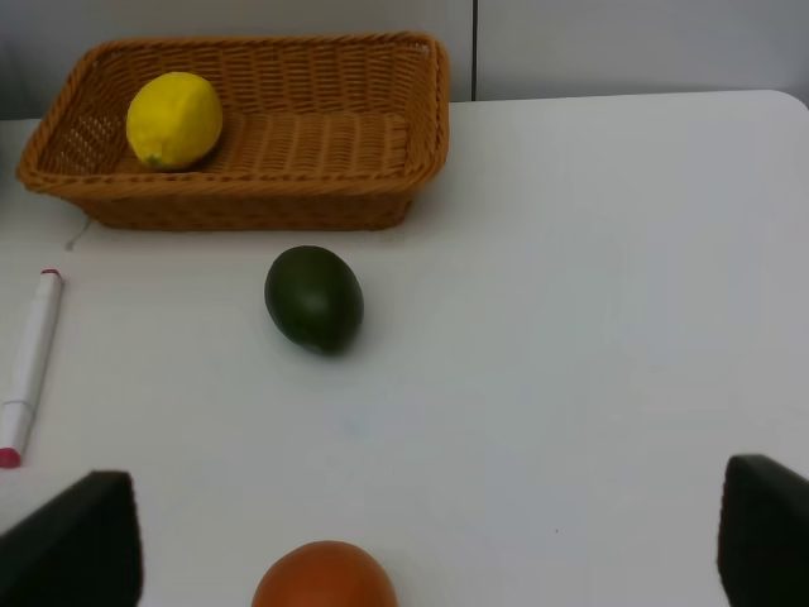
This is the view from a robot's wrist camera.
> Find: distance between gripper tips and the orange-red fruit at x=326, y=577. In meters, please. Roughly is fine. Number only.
0.24
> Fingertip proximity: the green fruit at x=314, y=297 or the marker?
green fruit
